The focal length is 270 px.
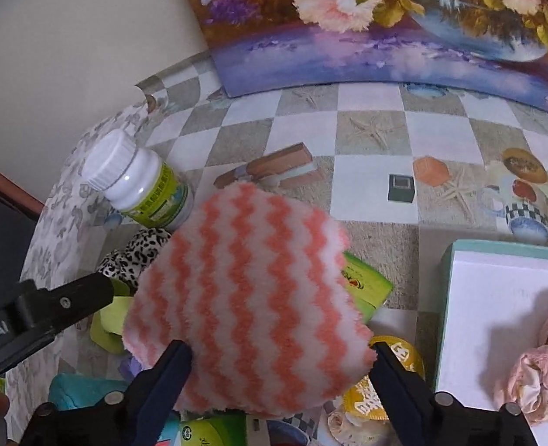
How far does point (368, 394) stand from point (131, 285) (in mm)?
189

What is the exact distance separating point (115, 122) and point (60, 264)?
0.301 meters

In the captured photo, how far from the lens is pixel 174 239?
0.428 feet

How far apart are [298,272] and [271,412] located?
5.8 centimetres

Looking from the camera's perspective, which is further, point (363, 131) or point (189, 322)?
point (363, 131)

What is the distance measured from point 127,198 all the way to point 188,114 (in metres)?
0.201

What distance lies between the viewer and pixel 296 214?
0.123m

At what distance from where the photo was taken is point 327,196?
8.08 inches

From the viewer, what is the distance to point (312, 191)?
0.212m

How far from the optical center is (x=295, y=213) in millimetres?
123

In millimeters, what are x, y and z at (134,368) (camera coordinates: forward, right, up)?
(148, -100, -97)

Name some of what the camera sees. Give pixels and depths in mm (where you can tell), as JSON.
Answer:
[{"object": "pink scrunchie", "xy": [546, 368]}, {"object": "tray", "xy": [485, 307], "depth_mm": 126}, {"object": "desk", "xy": [363, 189], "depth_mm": 197}, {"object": "striped cloth", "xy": [248, 303], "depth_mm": 101}]

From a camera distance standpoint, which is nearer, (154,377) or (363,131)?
(154,377)

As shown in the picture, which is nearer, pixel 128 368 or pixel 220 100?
pixel 128 368

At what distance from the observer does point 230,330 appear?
9.9cm

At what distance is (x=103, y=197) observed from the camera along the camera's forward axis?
33.3cm

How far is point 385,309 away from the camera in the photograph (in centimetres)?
15.3

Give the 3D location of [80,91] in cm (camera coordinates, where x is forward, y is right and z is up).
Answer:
(43.5, -42.5, 31.9)
